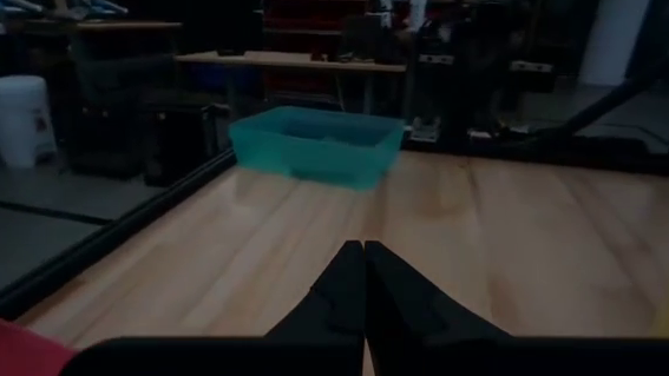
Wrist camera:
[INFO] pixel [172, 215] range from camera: 48.8 centimeters
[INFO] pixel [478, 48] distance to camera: 51.8 centimeters
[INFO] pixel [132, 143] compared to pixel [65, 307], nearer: pixel [65, 307]
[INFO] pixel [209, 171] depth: 59.6 centimeters
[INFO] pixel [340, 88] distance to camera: 320.8 centimeters
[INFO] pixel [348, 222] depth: 48.0 centimeters
